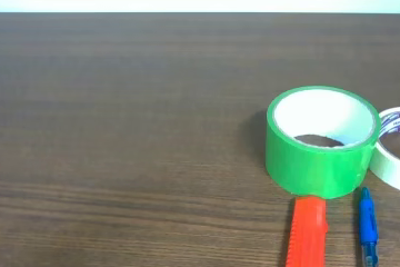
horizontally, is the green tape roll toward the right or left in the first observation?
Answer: right
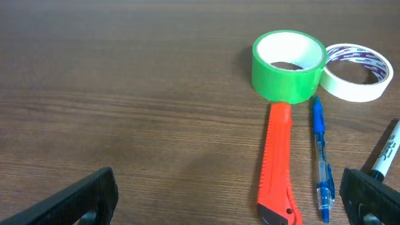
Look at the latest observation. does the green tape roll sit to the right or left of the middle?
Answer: right
